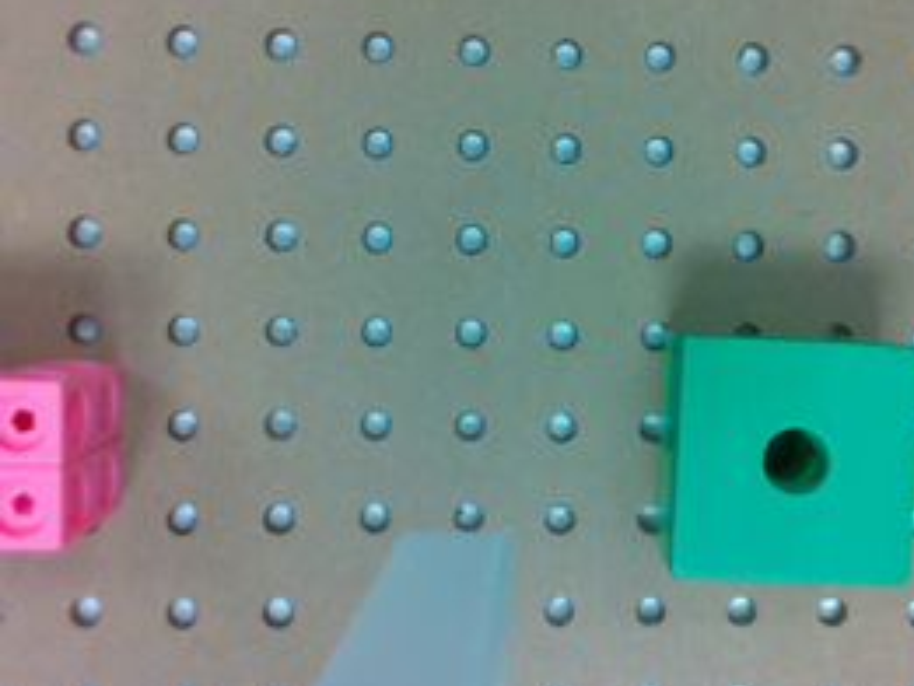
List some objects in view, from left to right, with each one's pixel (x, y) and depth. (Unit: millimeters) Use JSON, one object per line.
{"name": "pink plastic block", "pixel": [43, 505], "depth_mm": 250}
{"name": "pink plastic block", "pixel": [54, 411], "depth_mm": 249}

